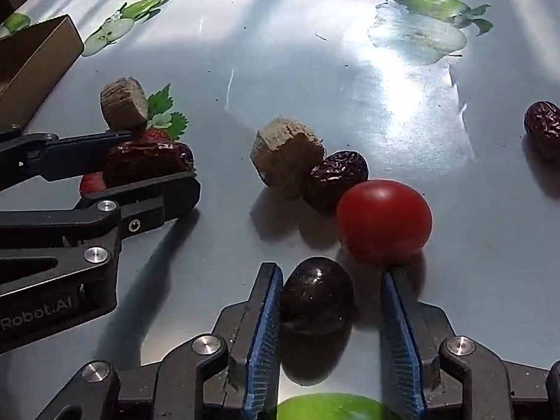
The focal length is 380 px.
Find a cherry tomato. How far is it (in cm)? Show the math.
Location: (383, 218)
Opposite edges: (336, 219), (431, 224)
Apparent size = √((431 - 336)² + (224 - 219)²) = 95 px
Physical size ≈ 3.1 cm
Distance from the camera = focal length × physical size / apparent size = 380 × 3.1 / 95 = 12.4 cm
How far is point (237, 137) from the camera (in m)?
0.175
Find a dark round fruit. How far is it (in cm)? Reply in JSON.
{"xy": [319, 293], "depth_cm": 10.8}
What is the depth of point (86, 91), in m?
0.224
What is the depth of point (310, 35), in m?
0.219
